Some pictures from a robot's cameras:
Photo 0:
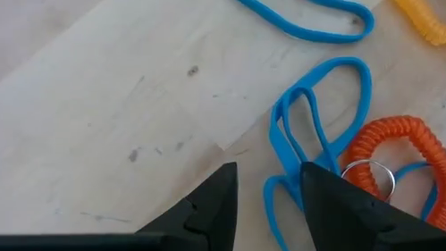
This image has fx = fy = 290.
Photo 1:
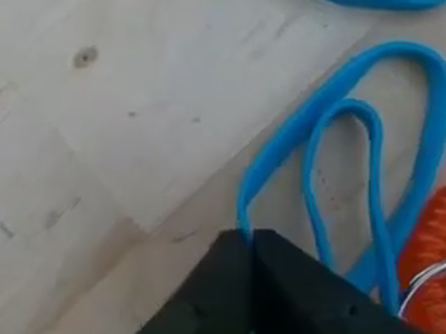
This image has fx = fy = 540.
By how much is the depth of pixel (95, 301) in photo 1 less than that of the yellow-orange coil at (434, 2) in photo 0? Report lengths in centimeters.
2.6 centimetres.
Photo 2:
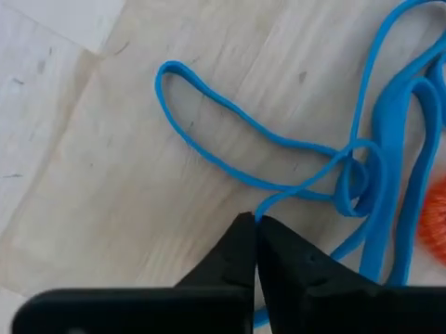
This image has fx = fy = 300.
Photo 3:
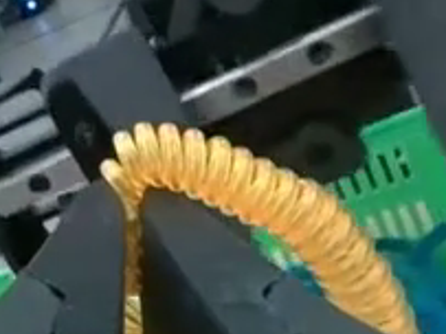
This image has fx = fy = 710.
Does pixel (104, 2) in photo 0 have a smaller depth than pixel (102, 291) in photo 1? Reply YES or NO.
NO.
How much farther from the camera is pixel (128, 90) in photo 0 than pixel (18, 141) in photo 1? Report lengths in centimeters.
2.0 centimetres.
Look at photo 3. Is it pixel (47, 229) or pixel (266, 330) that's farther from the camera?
Pixel (47, 229).
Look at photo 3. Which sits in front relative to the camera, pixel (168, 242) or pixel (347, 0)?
Pixel (168, 242).
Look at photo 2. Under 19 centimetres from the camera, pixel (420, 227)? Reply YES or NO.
YES.
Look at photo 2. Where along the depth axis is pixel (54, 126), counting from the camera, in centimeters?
10.5 centimetres.
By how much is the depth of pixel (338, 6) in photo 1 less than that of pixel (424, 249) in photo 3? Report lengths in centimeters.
17.3 centimetres.
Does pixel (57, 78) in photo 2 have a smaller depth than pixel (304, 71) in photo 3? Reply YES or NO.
YES.
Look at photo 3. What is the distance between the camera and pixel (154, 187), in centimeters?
10.4 centimetres.
